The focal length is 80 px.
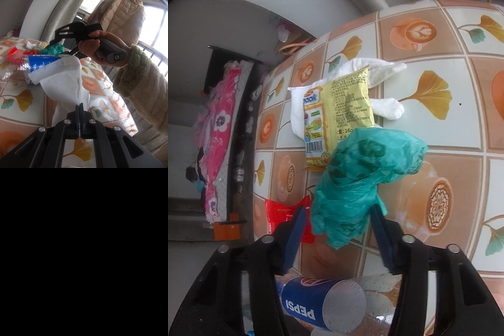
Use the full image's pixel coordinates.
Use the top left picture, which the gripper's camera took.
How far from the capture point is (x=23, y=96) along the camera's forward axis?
0.120 m

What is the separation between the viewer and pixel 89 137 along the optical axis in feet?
0.215

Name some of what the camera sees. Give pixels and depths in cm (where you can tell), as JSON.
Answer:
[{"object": "crumpled green plastic bag", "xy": [53, 49], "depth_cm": 25.6}, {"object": "railing", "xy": [166, 61]}, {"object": "empty Pepsi bottle", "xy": [13, 67], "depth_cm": 9.3}, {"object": "patterned table", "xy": [13, 113], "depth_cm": 8.4}, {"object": "white tissue", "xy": [63, 80]}]

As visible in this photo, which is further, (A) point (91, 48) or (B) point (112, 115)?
(B) point (112, 115)

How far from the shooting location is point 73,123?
3.04 inches

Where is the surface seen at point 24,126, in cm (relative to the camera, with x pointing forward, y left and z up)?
(8.3, 9.0, -6.5)

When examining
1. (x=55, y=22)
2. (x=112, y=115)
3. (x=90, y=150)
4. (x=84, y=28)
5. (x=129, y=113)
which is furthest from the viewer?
(x=55, y=22)

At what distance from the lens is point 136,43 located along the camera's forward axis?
0.714 meters

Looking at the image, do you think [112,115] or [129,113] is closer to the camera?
[112,115]

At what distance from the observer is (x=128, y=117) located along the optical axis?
0.245 meters

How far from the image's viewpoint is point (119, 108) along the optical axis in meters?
0.261

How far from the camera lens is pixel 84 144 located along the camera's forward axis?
111 mm

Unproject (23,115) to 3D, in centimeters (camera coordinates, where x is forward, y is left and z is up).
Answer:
(9.4, 9.9, -5.2)

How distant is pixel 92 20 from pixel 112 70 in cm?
89.8

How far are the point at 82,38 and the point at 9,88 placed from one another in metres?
0.207

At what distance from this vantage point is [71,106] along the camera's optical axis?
0.396 ft

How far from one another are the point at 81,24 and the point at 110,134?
0.802ft

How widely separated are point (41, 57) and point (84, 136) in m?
0.152
